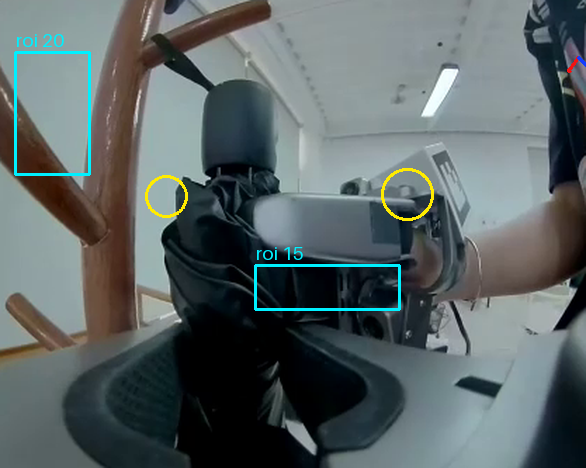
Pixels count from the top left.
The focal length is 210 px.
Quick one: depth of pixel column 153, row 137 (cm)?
About 85.9 cm

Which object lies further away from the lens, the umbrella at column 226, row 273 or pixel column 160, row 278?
Pixel column 160, row 278

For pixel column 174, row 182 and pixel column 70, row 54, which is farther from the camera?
Pixel column 174, row 182

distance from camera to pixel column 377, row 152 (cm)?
About 387.5 cm

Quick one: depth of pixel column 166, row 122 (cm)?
About 92.2 cm

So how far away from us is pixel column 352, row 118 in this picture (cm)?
About 362.7 cm

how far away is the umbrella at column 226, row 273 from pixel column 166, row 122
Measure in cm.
About 122.7 cm

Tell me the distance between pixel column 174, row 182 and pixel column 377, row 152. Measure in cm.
About 381.8 cm

